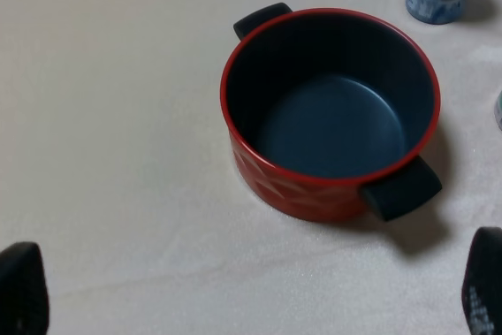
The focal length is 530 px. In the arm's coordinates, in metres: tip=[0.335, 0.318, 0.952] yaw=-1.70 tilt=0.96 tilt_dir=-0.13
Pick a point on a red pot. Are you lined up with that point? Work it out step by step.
Red pot: pixel (331, 110)
Where the gripper would land if lowered straight down: below the picture
Gap right in the picture ≈ 0.077 m
Gap up in the picture ≈ 0.208 m
Picture right, in the arm's axes = (cos(yaw), sin(yaw)) = (cos(-1.70), sin(-1.70)) = (-0.129, -0.992)
Picture up, in the arm's axes = (-sin(yaw), cos(yaw)) = (0.992, -0.129)
Move = gap right * picture right + gap up * picture up = 0.077 * (-0.129, -0.992) + 0.208 * (0.992, -0.129) = (0.196, -0.103) m
New position = tip + move = (0.335, 0.318) + (0.196, -0.103) = (0.531, 0.215) m
Distance to move = sqrt(0.196^2 + (-0.103)^2) = 0.221 m
Lined up (within 0.02 m)? 0.221 >= 0.02, so no
